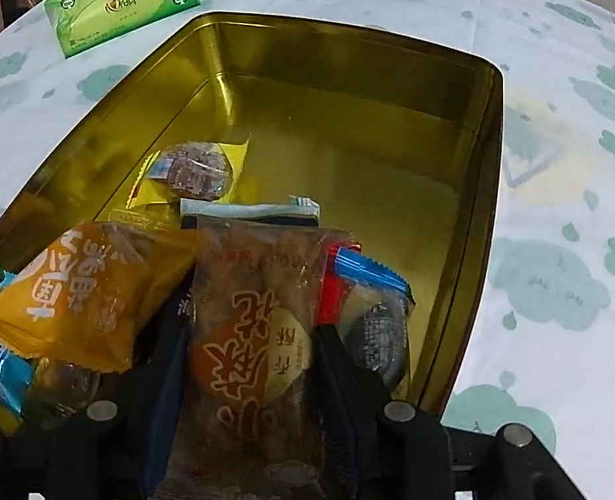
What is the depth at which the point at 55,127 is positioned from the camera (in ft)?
0.78

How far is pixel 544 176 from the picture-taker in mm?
194

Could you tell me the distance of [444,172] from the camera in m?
0.20

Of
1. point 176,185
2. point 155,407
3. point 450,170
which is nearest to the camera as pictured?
point 155,407

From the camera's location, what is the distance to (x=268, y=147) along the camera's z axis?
20.9 centimetres

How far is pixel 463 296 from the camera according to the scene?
0.13 meters

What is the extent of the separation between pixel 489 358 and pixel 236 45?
8.35 inches

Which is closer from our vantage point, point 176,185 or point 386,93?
point 176,185

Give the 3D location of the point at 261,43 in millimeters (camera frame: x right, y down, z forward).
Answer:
(-23, -118, 211)

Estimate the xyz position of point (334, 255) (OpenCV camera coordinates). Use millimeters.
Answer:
(8, 2, 125)

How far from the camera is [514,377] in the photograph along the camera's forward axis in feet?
0.47

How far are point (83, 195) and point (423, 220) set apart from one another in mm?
163

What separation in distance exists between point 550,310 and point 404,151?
0.355ft

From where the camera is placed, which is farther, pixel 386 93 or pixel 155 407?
pixel 386 93

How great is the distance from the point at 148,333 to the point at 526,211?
180mm

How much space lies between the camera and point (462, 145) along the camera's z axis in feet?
0.67

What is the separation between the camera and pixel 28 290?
0.11 metres

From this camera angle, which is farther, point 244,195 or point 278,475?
point 244,195

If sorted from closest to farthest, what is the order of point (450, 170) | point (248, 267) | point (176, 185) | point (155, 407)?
point (155, 407) < point (248, 267) < point (176, 185) < point (450, 170)

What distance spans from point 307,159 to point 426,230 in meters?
0.07

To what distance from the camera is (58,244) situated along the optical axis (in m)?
0.12

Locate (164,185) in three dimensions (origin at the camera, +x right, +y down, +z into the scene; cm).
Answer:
(-6.4, -2.9, 17.3)

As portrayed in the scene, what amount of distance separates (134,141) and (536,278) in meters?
0.21
